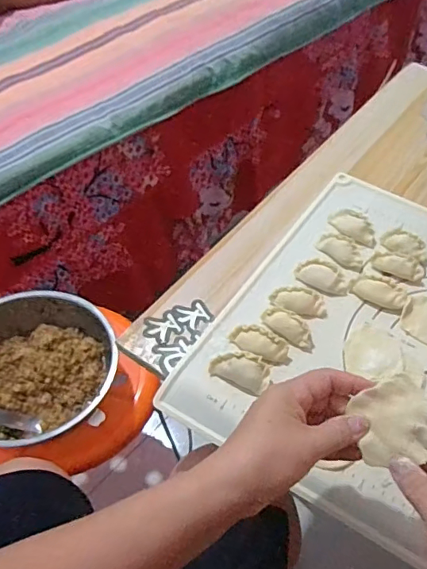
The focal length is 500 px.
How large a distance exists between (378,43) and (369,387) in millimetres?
1231

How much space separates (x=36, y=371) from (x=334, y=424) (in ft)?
1.623

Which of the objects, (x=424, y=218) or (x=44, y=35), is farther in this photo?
(x=44, y=35)

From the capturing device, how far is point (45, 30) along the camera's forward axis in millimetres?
972

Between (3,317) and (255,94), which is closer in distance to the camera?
(3,317)

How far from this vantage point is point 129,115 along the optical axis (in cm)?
86.2

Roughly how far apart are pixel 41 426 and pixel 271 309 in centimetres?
37.2

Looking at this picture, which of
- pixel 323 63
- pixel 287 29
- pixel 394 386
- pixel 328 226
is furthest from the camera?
pixel 323 63

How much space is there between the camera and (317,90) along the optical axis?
1246 mm

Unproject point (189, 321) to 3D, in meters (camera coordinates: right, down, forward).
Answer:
(-0.024, 0.040, 0.528)

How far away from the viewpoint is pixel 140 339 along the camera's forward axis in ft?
1.691

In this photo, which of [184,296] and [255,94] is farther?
[255,94]

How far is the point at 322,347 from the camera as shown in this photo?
1.637 feet

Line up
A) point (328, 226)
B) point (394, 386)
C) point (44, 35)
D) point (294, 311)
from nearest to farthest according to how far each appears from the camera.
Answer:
point (394, 386)
point (294, 311)
point (328, 226)
point (44, 35)

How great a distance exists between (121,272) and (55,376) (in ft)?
1.100

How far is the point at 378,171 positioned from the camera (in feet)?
2.208

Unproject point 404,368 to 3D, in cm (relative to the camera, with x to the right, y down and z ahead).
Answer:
(18.9, 8.3, 47.2)

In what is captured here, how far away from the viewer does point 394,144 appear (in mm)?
707

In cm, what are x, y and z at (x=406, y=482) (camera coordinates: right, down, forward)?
(13.1, 13.4, 31.5)

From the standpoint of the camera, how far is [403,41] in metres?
1.417

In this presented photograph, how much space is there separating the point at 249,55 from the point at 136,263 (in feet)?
1.482

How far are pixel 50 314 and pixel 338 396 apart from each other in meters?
0.518

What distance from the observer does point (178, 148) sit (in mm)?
979
